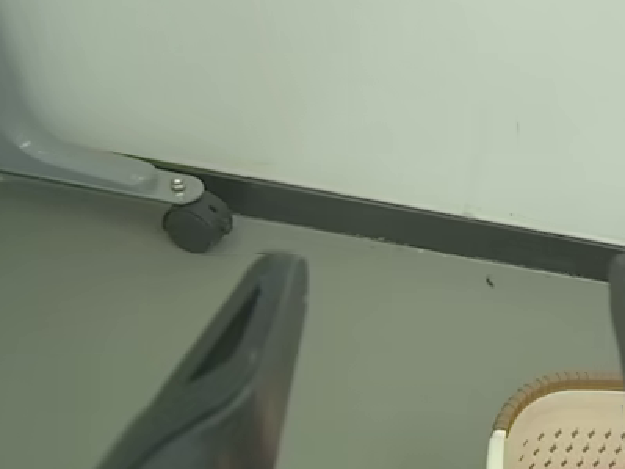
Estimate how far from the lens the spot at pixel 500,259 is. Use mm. roughly 784 millimeters
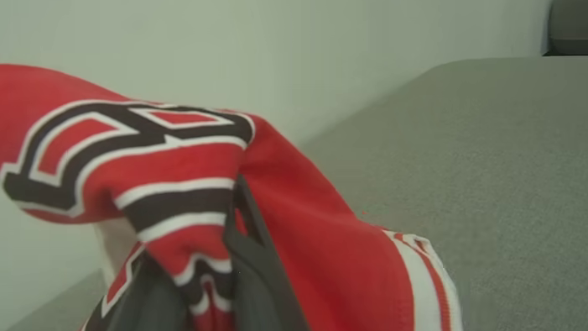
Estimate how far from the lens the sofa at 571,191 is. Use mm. roughly 385 millimeters
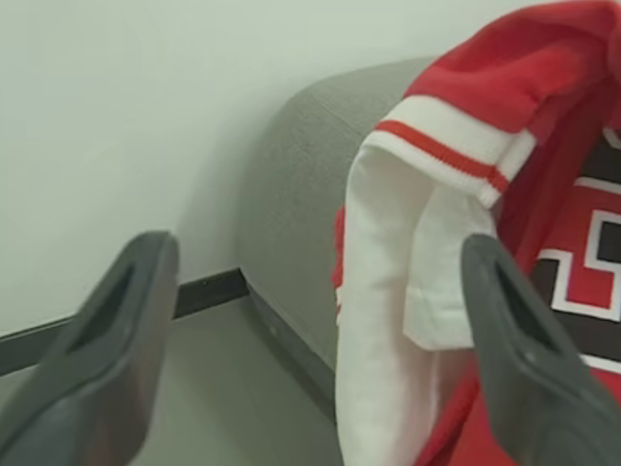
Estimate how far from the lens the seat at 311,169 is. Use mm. roughly 640 millimeters
